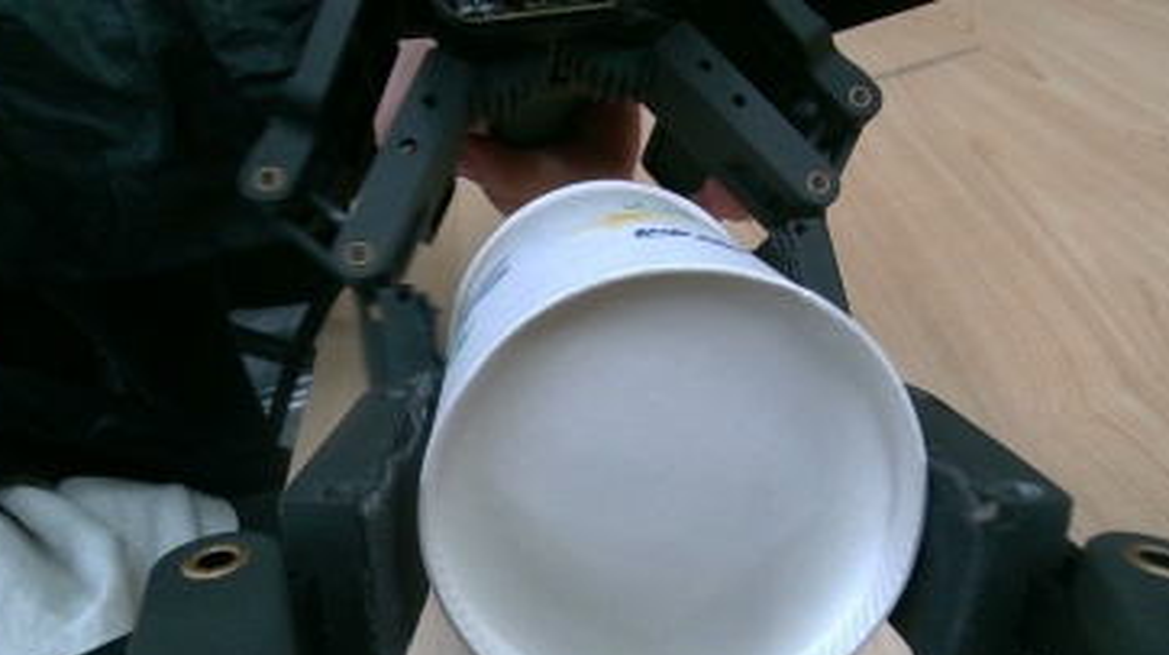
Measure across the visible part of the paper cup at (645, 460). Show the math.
Real size ≈ 5.3 cm
Opposite edges: (436, 420), (921, 513)
Size in the image = √((921 - 436)² + (513 - 420)²) = 494 px
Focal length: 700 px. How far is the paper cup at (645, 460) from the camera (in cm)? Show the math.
Distance = focal length × real size / size in the image = 700 × 5.3 / 494 = 7.5 cm
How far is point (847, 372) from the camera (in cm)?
7.3
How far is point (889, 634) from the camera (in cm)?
19.9
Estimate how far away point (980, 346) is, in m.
0.259
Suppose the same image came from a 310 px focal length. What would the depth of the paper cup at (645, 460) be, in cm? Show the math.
Distance = focal length × real size / size in the image = 310 × 5.3 / 494 = 3.3 cm
